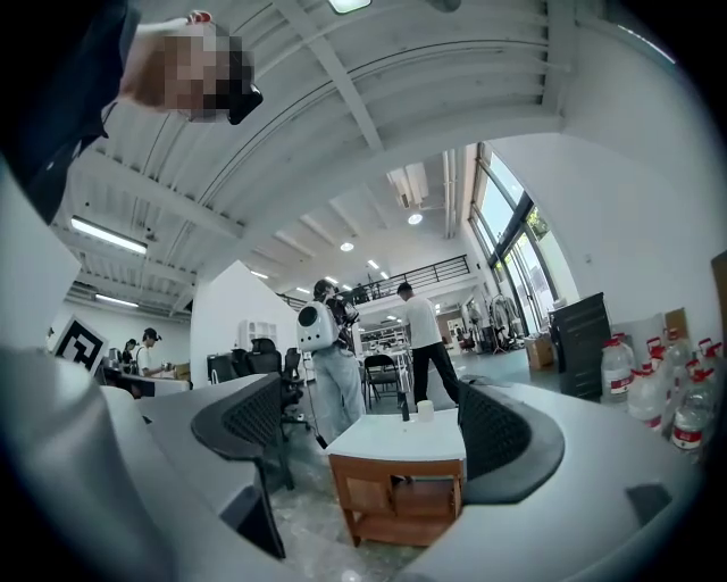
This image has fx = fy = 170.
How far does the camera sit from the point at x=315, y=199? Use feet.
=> 4.8
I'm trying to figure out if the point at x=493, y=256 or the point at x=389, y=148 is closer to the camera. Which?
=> point at x=389, y=148
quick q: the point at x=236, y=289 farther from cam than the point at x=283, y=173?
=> yes
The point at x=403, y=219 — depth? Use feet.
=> 20.7
